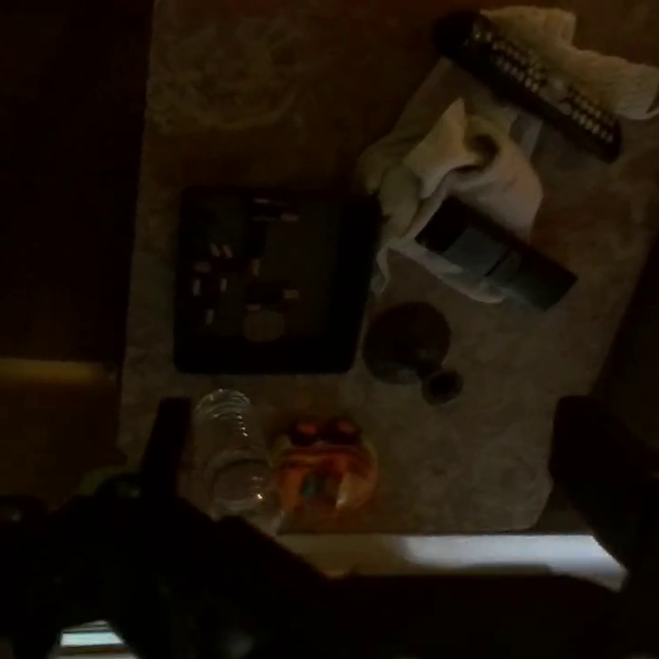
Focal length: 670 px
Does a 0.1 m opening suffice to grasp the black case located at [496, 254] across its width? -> Yes
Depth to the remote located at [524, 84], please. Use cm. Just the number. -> 54.8
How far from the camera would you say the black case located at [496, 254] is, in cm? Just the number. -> 62.4
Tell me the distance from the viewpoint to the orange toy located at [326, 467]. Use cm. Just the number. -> 70.8
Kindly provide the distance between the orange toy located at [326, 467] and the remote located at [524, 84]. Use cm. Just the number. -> 40.6
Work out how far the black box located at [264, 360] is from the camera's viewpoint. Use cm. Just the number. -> 63.8
